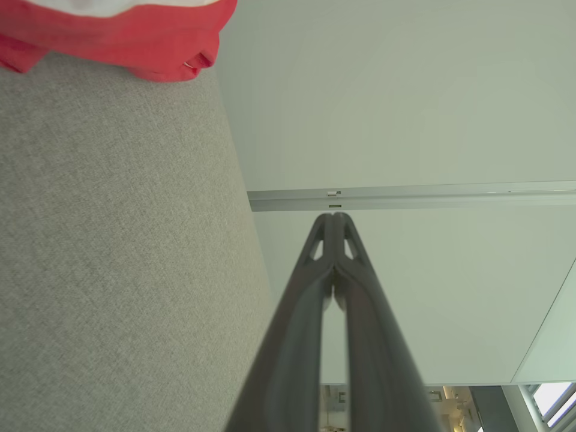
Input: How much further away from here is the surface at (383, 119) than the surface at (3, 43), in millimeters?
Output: The extra depth of the surface at (383, 119) over the surface at (3, 43) is 533 millimeters.
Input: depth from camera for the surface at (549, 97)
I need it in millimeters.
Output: In this image, the depth of the surface at (549, 97) is roughly 553 millimeters.
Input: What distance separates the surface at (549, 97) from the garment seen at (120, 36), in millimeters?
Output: The distance from the surface at (549, 97) to the garment seen at (120, 36) is 785 millimeters.
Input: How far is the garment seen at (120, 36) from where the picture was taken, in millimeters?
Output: The photo places the garment seen at (120, 36) at a depth of 133 millimeters.
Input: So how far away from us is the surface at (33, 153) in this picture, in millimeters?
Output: The surface at (33, 153) appears at a camera distance of 152 millimeters.
